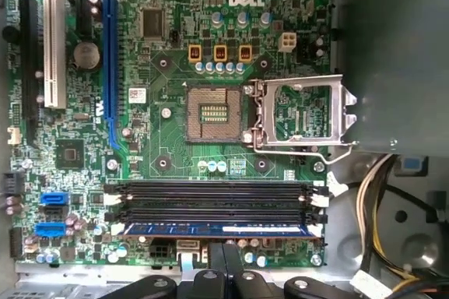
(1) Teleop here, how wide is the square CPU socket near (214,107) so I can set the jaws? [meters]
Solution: approximately 0.040 meters
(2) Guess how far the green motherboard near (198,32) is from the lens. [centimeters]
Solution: approximately 23.0 centimeters
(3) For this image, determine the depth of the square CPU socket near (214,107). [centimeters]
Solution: approximately 23.2 centimeters
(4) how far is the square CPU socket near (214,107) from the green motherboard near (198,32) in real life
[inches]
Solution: approximately 2.3 inches
